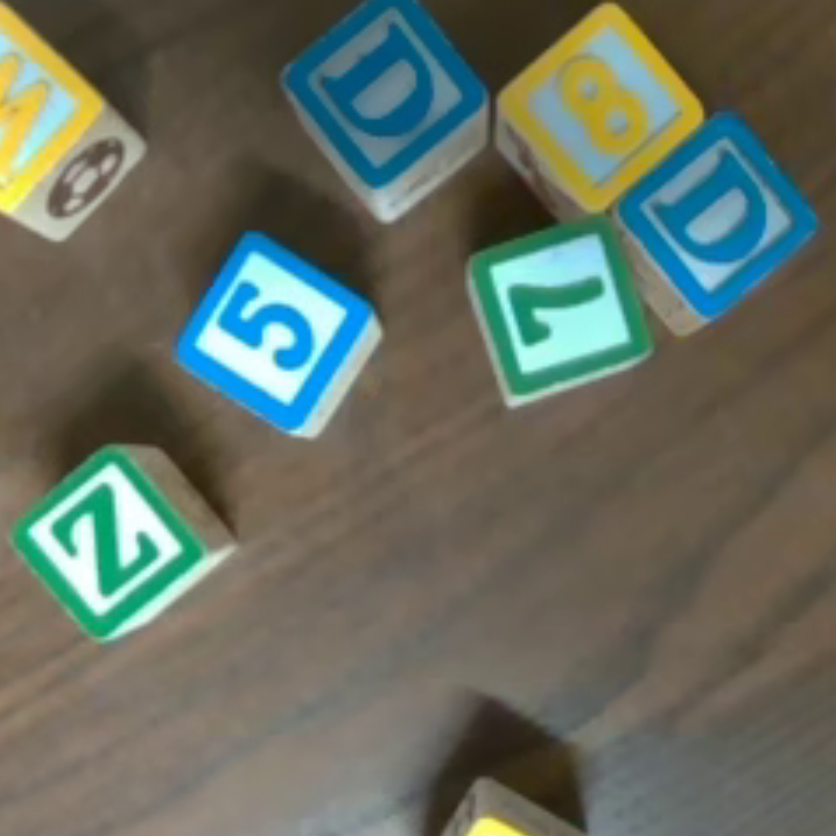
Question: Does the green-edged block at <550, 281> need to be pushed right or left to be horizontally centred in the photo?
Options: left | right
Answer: left

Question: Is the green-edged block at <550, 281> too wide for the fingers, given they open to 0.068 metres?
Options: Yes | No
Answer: No

